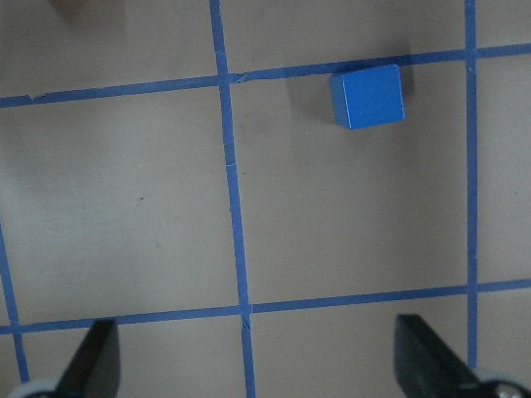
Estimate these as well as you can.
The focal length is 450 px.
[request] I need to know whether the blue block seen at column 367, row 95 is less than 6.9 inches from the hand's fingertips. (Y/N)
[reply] N
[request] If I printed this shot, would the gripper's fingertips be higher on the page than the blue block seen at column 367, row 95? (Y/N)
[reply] N
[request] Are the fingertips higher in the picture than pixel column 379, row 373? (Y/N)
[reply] Y
